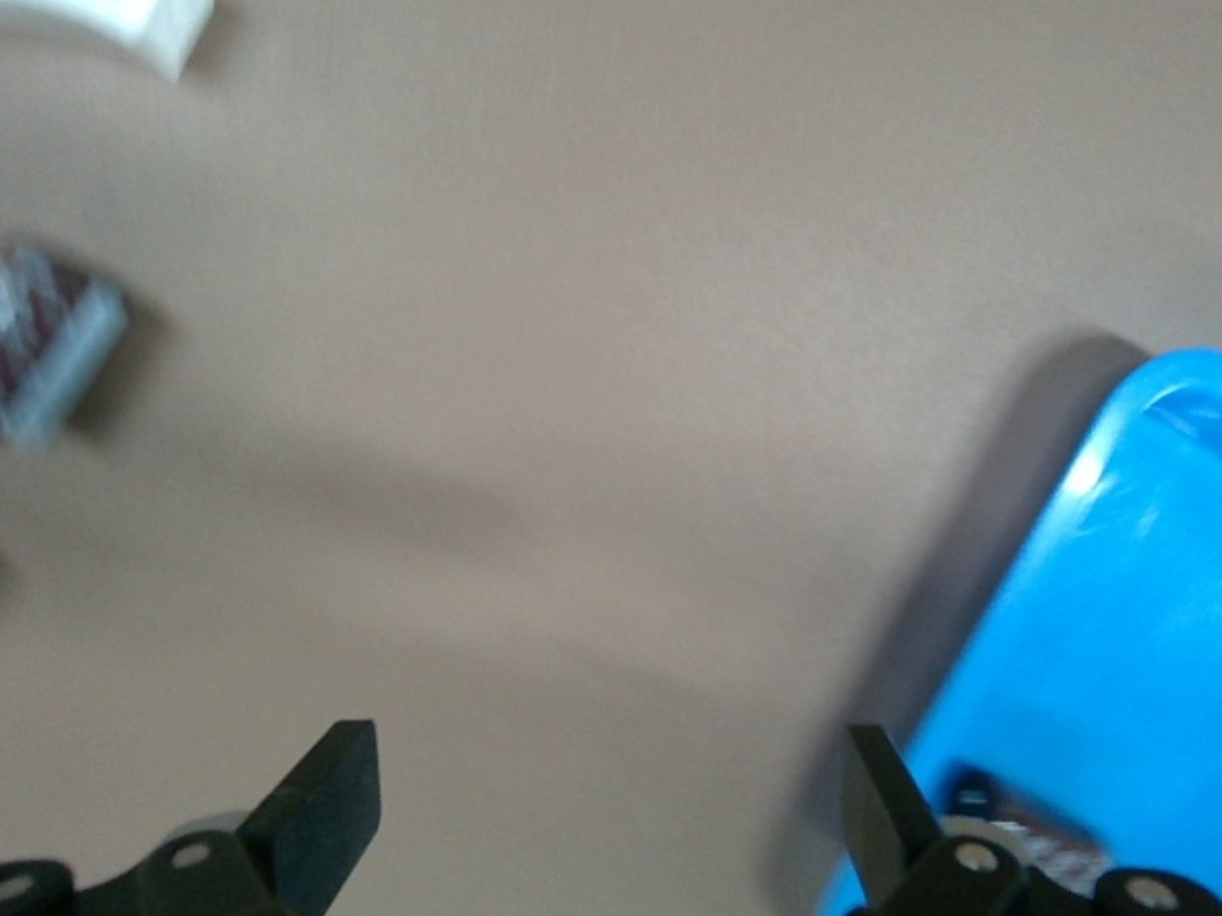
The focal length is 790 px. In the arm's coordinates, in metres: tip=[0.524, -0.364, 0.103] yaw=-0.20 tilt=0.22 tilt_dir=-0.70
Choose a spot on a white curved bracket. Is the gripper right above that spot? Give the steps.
White curved bracket: at (151, 11)
Spot straight below the gripper: (566, 590)
Error right in the image ~ -0.098 m
Error up in the image ~ 0.169 m
Image right, in the arm's axes = (cos(yaw), sin(yaw)) = (cos(-0.20), sin(-0.20)) = (0.980, -0.199)
Image up, in the arm's axes = (-sin(yaw), cos(yaw)) = (0.199, 0.980)
Move = error right * image right + error up * image up = -0.098 * (0.980, -0.199) + 0.169 * (0.199, 0.980) = (-0.062, 0.185) m
New position = tip + move = (0.524, -0.364) + (-0.062, 0.185) = (0.462, -0.179) m
Length of the move = sqrt((-0.062)**2 + 0.185**2) = 0.195 m
Lined up (within 0.02 m)? 0.195 >= 0.02, so no
